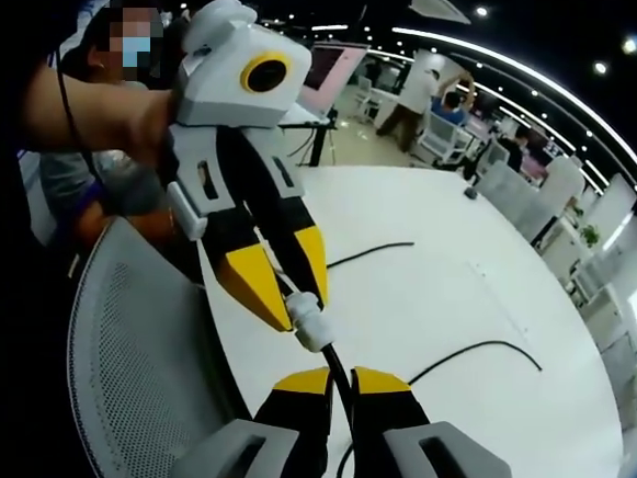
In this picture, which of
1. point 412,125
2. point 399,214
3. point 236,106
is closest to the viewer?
point 236,106

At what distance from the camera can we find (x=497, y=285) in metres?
0.481

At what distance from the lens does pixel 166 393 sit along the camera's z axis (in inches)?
6.90

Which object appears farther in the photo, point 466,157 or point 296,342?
point 466,157

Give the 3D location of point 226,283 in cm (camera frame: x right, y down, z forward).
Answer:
(-4.8, 2.2, 11.1)

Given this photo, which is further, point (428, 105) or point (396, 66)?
point (396, 66)

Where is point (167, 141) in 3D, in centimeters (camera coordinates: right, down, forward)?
(-8.9, -5.8, 10.6)

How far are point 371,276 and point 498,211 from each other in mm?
929

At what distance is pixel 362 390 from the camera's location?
0.242ft

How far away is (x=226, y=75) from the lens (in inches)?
3.50

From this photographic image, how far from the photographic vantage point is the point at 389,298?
1.270 feet

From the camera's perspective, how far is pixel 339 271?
40.9 centimetres

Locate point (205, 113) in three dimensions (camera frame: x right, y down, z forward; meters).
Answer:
(-0.064, -0.071, 0.105)

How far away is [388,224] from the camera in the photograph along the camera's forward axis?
1.798 feet

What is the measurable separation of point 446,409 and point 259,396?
28.3 centimetres

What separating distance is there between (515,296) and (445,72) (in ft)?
14.763

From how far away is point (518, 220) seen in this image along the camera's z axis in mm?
865

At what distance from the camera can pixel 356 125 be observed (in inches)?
145.41

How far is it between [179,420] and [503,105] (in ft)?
20.713

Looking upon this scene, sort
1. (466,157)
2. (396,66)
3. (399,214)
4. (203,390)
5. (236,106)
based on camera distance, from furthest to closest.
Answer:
(396,66), (466,157), (399,214), (203,390), (236,106)

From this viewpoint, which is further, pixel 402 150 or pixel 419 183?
pixel 402 150

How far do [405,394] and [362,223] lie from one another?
1.545 ft

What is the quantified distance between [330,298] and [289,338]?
0.317ft
